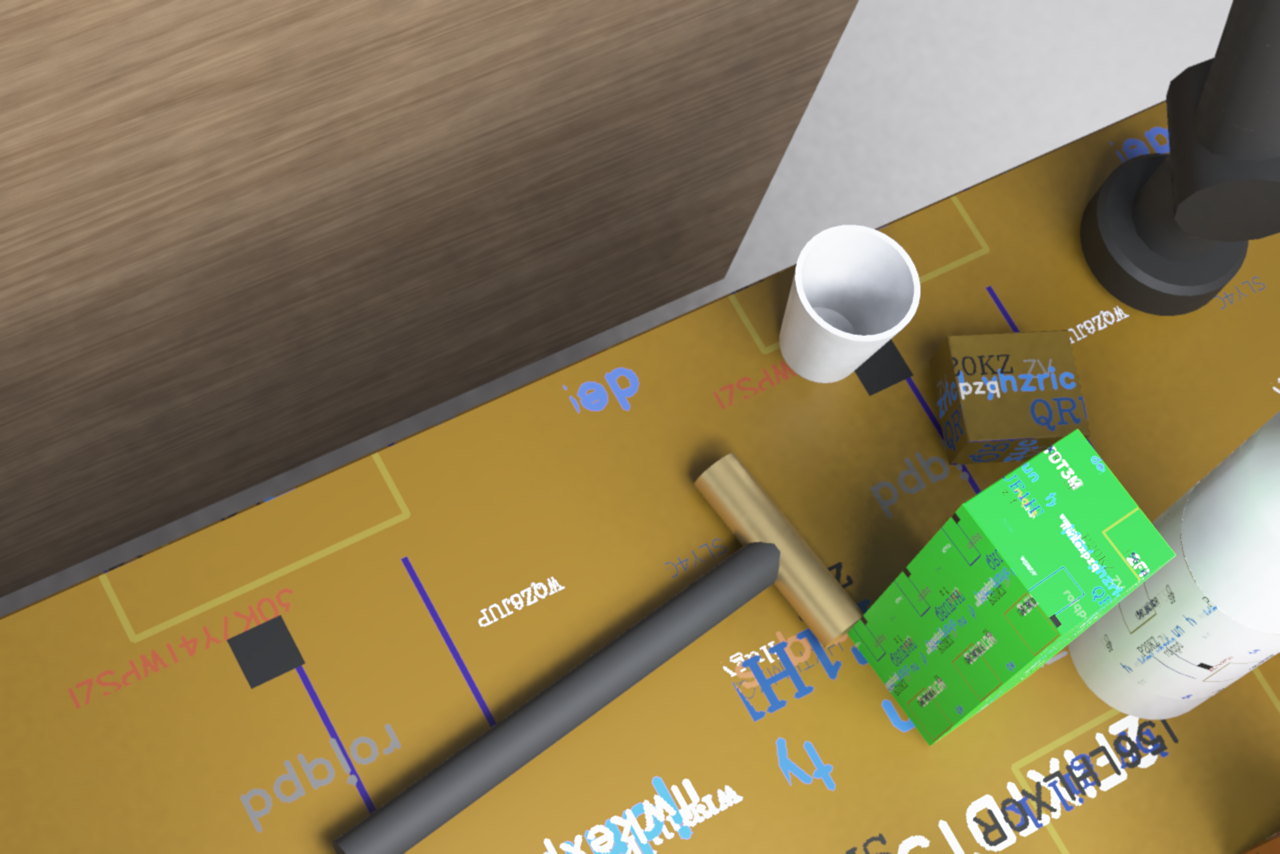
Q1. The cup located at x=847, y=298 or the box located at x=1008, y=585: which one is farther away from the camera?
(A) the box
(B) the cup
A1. B

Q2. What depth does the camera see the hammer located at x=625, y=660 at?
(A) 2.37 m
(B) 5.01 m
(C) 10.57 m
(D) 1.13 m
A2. D

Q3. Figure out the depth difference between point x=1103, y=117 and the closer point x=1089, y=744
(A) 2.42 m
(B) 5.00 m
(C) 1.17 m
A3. C

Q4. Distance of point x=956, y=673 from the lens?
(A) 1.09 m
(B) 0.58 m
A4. A

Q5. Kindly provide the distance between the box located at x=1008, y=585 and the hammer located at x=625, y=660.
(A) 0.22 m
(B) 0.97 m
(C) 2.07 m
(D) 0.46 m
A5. A

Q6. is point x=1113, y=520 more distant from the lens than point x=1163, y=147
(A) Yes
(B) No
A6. B

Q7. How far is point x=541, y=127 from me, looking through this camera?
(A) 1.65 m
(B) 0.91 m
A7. A

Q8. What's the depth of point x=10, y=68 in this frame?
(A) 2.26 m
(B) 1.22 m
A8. B

